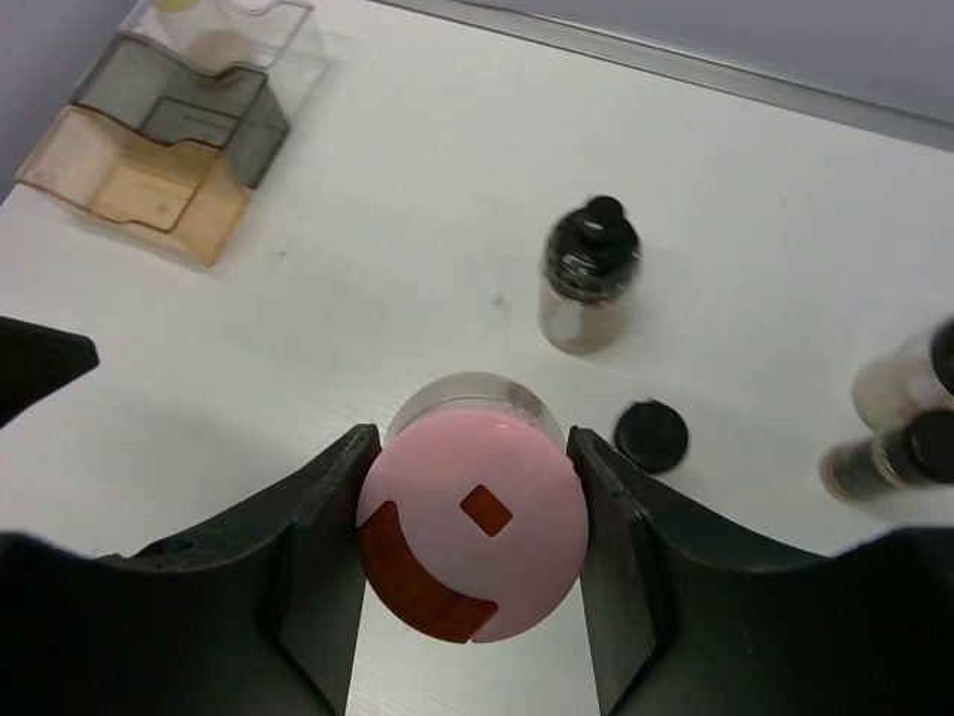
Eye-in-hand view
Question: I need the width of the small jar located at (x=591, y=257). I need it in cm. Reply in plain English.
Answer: To fit around the small jar located at (x=591, y=257), the fingers should spread 5.3 centimeters.

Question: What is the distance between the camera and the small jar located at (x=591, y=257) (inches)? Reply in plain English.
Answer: In this image, the depth of the small jar located at (x=591, y=257) is roughly 13.5 inches.

